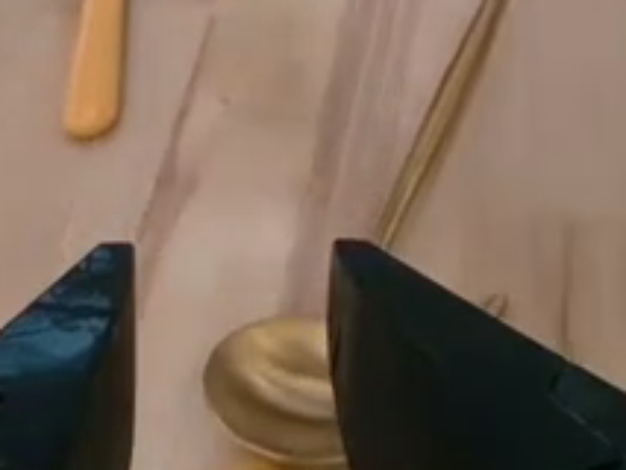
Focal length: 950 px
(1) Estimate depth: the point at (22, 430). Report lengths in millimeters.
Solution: approximately 63 mm
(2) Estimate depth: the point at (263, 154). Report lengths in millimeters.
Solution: approximately 305 mm
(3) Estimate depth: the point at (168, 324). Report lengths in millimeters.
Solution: approximately 271 mm
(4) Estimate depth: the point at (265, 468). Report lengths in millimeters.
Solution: approximately 241 mm
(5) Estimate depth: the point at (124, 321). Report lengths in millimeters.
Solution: approximately 89 mm
